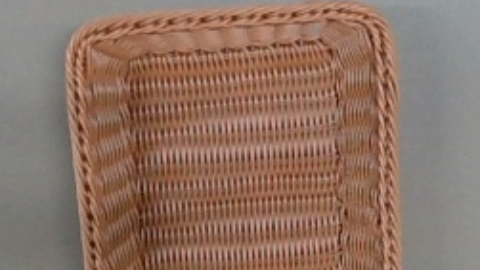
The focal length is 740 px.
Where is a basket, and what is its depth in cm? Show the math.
Position in the image: (234, 133)
Edge pixels: (83, 233), (396, 210)
Size in pixels = √((396 - 83)² + (233 - 210)²) = 314 px
Actual size ≈ 24.1 cm
Distance = focal length × actual size / size in pixels = 740 × 24.1 / 314 = 56.8 cm
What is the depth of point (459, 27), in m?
0.61
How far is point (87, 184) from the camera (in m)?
0.56
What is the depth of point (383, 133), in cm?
56.1
